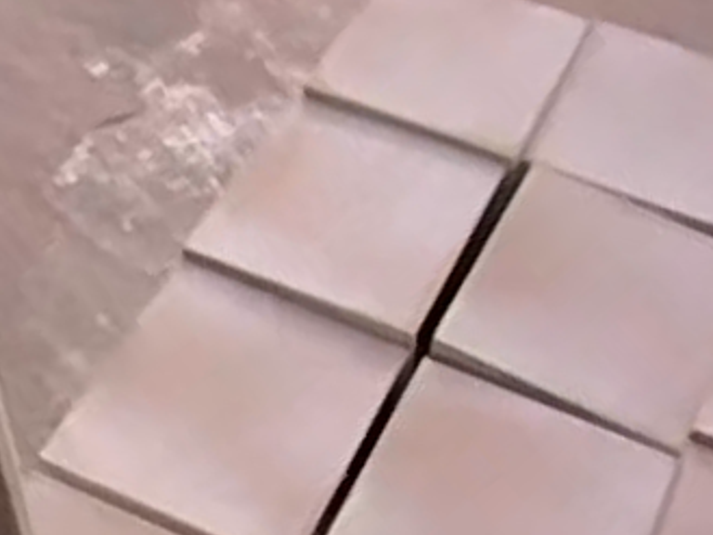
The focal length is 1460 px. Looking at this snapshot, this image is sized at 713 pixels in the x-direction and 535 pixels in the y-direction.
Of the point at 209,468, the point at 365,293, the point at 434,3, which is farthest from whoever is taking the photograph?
the point at 434,3

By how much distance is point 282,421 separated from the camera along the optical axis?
57.2 cm

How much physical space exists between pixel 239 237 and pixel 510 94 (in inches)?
6.11

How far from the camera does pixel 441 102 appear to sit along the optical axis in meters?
0.69

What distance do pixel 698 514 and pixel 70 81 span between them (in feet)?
3.57

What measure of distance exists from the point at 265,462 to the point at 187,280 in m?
0.10

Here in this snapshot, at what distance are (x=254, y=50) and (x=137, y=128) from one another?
6.45 inches

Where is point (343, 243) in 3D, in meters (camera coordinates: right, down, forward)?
(-0.006, -0.010, 0.630)

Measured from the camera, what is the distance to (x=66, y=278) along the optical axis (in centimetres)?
133.2

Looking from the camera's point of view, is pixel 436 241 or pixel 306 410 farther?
pixel 436 241

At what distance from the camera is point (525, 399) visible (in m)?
0.58

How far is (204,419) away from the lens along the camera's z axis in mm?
573

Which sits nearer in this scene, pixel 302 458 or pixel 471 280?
pixel 302 458

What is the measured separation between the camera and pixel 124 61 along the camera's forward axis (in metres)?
1.53

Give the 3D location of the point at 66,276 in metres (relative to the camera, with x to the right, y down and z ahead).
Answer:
(-0.265, 0.008, 1.332)

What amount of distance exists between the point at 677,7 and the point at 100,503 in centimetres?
121.4

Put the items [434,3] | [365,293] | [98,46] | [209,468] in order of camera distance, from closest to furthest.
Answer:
1. [209,468]
2. [365,293]
3. [434,3]
4. [98,46]

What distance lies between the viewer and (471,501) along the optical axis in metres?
0.56

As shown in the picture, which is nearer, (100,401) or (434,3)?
(100,401)

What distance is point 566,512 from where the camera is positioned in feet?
1.82

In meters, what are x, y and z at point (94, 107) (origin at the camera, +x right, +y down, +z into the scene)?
(-0.268, -0.164, 1.488)

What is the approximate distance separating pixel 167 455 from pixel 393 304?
0.12 meters

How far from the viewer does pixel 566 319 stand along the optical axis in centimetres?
61.2
